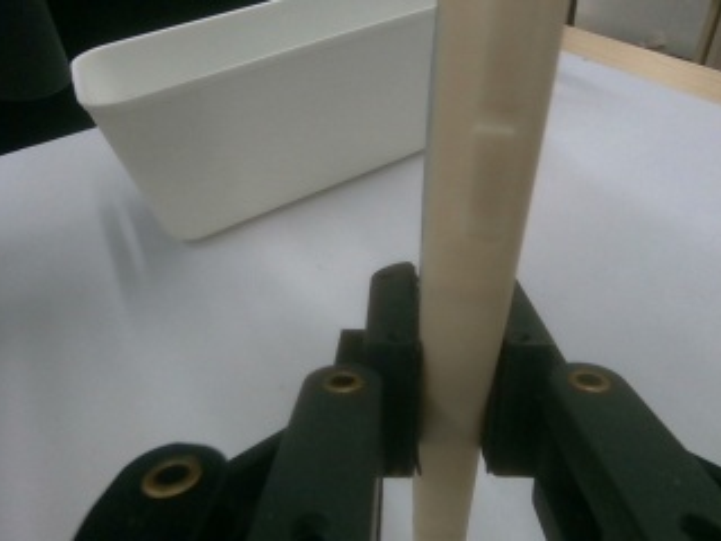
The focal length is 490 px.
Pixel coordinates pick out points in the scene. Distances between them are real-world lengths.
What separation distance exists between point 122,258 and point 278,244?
97mm

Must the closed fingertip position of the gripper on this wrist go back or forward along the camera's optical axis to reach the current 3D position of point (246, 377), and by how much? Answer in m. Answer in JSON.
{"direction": "forward", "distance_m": 0.119}

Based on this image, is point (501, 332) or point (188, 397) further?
point (188, 397)

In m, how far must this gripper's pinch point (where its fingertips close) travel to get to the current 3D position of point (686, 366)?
0.152

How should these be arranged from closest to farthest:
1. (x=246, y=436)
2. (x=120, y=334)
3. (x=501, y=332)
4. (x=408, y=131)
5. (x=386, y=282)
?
(x=501, y=332), (x=386, y=282), (x=246, y=436), (x=120, y=334), (x=408, y=131)

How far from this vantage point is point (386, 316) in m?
0.084

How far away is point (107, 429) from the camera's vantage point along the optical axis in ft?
0.730

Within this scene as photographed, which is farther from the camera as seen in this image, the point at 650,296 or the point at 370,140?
the point at 370,140

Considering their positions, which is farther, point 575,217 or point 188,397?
point 575,217

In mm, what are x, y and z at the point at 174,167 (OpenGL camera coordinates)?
(-98, 55, -268)

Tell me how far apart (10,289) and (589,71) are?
44.6 cm

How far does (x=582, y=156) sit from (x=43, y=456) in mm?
335

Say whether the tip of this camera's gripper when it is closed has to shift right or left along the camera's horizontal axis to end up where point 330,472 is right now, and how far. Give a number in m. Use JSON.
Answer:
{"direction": "left", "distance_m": 0.020}

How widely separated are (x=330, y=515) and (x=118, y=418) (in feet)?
0.689

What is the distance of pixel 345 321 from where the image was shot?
24.5cm

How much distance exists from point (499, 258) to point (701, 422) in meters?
0.172

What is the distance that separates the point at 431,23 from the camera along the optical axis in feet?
0.919

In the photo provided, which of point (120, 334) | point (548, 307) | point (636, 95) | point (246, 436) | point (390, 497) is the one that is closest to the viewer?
point (390, 497)

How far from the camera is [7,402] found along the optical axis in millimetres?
242

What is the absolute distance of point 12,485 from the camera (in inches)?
8.29

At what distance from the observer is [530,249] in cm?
26.1

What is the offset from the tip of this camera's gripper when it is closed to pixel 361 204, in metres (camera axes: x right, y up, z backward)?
(-0.016, 0.049, -0.200)

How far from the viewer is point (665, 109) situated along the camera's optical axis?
0.339m

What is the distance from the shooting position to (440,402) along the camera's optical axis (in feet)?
0.262

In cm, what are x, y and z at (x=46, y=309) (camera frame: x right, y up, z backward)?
(-17.5, -2.2, -28.5)

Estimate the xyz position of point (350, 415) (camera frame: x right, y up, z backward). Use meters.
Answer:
(-0.001, -0.019, -0.064)

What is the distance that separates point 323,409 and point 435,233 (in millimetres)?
28
